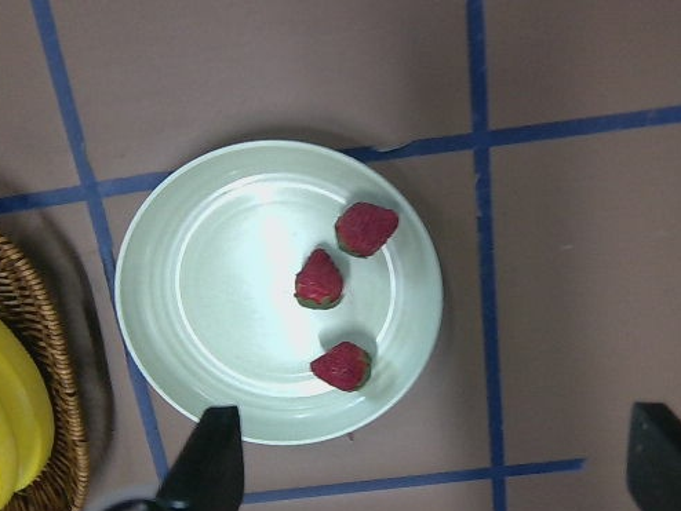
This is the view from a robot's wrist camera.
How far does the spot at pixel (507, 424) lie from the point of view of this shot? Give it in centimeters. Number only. 43.6
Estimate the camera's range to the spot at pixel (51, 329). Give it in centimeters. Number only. 38.9
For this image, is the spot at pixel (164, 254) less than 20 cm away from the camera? Nope.
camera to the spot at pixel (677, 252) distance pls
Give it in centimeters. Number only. 38.9
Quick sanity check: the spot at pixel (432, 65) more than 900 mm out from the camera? Nope.
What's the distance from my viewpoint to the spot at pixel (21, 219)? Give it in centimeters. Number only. 41.0
